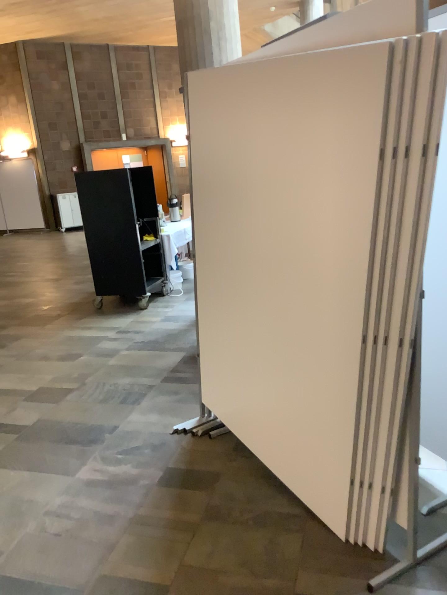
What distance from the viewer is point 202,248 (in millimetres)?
2535

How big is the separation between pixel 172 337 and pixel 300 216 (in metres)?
2.87

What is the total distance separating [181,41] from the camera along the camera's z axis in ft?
13.6

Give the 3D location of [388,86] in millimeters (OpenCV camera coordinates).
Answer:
(461, -589, 1383)

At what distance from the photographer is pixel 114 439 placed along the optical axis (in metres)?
2.88

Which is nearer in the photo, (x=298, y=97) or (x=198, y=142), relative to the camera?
(x=298, y=97)

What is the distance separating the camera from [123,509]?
2283mm

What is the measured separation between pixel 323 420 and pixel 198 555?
0.74 metres

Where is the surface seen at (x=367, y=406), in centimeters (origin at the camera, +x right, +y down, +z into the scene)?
(51, 39, 174)

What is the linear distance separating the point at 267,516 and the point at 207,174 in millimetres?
1563

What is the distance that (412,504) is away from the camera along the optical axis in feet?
5.89

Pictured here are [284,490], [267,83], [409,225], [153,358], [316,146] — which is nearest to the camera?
[409,225]

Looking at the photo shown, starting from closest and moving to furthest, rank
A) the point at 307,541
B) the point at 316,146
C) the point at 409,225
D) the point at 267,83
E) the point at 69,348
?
1. the point at 409,225
2. the point at 316,146
3. the point at 267,83
4. the point at 307,541
5. the point at 69,348

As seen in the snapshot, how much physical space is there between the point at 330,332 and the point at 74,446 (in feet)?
5.87

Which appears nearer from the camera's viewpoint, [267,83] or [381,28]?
[381,28]

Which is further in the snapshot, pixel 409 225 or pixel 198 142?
pixel 198 142

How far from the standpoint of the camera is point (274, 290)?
2045mm

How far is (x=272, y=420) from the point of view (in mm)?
2273

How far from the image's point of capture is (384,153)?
1.45 m

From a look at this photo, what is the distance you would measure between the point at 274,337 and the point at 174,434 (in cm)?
109

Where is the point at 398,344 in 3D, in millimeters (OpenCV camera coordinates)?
(565, 157, 1604)

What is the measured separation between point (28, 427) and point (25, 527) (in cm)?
98

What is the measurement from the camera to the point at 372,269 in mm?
1577
